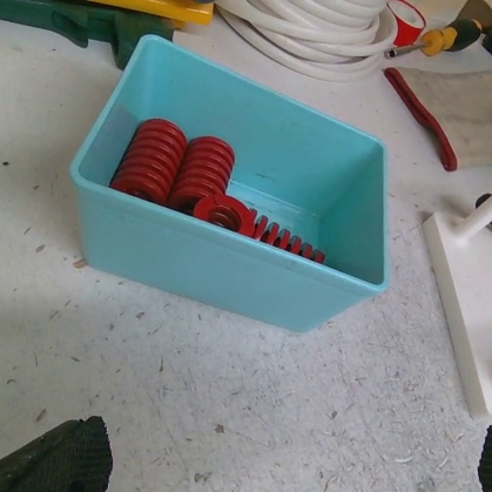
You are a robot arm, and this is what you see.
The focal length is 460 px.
breadth of the bin (mm):
142
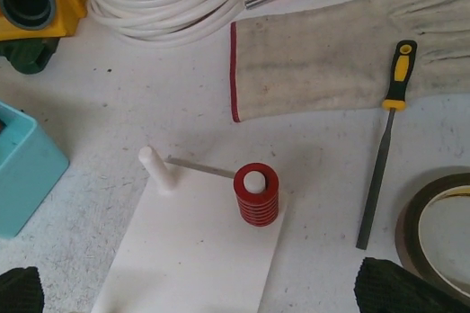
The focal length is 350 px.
breadth of the red spring (mm):
27
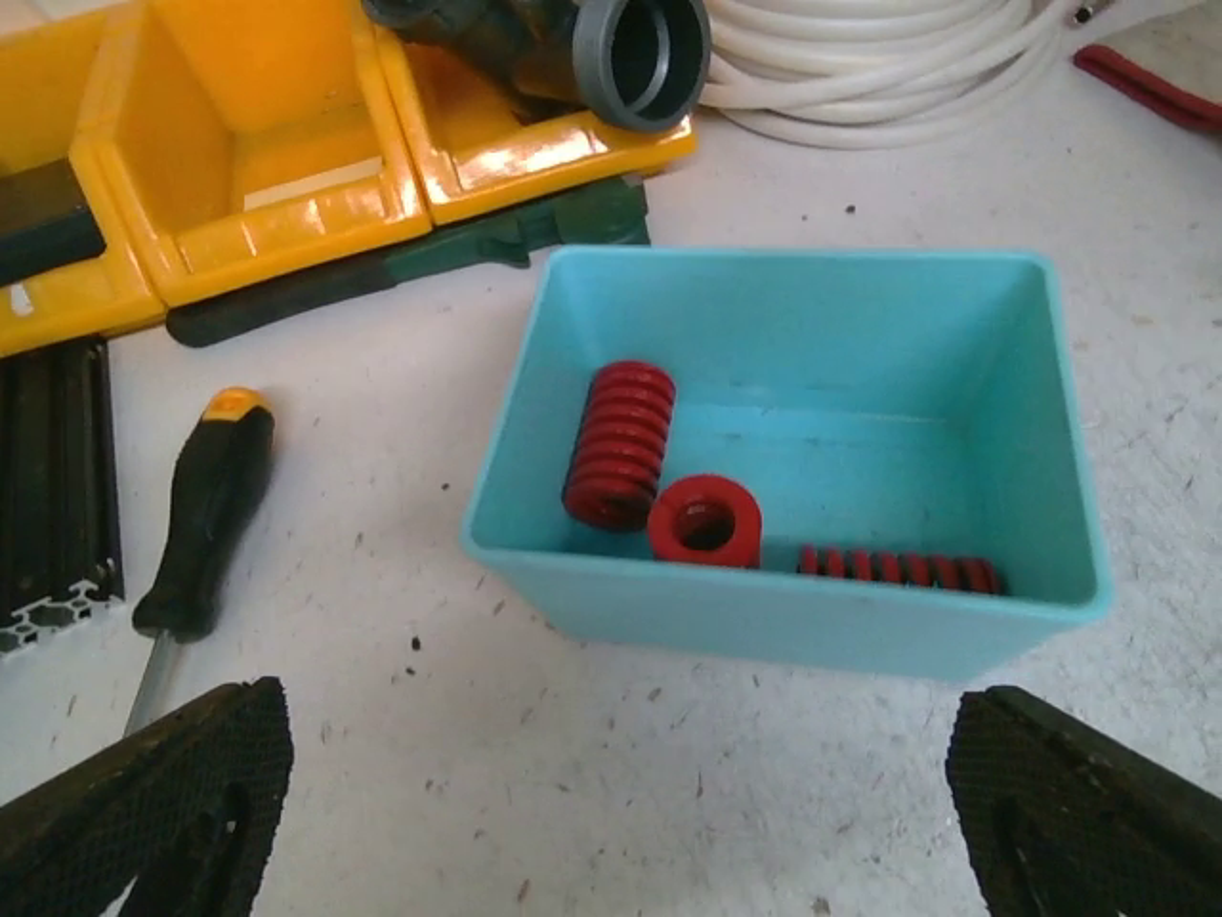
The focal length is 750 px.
breadth of the teal bin (mm):
141
